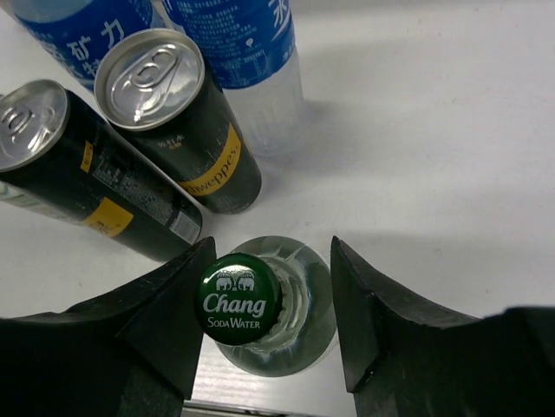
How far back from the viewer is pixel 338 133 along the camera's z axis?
296 mm

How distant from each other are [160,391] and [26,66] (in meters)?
0.443

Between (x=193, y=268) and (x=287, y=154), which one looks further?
(x=287, y=154)

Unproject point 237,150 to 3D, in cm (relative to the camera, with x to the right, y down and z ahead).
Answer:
(-3.0, -3.5, 21.3)

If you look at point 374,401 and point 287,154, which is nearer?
point 374,401

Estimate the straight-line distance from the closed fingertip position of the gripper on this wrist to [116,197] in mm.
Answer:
100

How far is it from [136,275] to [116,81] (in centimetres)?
17.9

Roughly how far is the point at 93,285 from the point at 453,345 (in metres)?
0.312

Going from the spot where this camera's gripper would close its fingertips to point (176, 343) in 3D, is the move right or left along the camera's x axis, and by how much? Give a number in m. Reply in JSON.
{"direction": "left", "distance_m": 0.026}

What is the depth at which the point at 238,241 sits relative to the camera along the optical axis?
0.282 meters

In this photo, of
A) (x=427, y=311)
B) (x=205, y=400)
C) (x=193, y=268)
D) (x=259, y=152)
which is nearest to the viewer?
(x=427, y=311)

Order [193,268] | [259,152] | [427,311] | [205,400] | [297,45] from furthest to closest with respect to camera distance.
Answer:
[297,45]
[259,152]
[205,400]
[193,268]
[427,311]

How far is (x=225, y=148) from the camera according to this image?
0.651ft

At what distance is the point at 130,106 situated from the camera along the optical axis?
0.507ft

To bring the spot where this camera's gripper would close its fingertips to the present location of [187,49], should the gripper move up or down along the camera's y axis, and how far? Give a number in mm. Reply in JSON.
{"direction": "up", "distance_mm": 93}

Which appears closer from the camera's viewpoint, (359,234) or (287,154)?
(359,234)

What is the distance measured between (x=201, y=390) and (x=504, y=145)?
30.0 cm

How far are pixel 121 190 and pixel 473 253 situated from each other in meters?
0.242

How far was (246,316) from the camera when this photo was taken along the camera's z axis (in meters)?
0.102

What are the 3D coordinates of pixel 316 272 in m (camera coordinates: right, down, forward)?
(0.014, 0.028, 0.148)

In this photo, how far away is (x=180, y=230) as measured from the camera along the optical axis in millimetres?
252

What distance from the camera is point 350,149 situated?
289mm

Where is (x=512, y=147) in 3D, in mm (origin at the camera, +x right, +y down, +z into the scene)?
(180, -47, 268)

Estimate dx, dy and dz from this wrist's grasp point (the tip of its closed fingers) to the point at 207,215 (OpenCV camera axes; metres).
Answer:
(-0.060, -0.010, 0.143)

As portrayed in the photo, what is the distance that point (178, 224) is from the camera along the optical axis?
9.70 inches

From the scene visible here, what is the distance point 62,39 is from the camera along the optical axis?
167 mm

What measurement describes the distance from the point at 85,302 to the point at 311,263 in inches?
3.57
